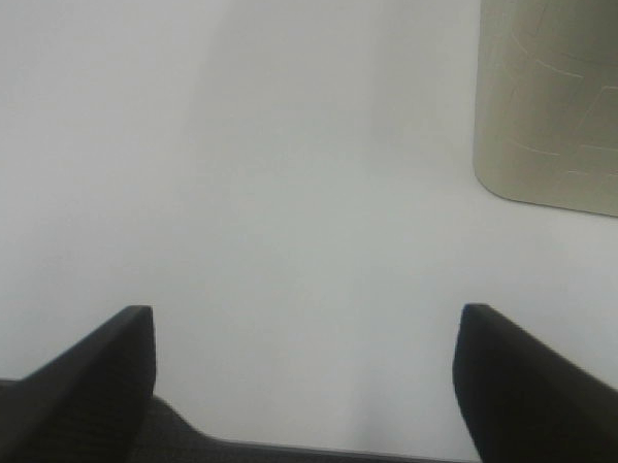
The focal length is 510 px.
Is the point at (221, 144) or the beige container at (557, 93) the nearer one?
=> The beige container at (557, 93) is the nearer one.
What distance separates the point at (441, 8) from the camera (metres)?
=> It's roughly 0.506 m from the lens.
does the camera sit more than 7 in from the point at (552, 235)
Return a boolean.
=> true
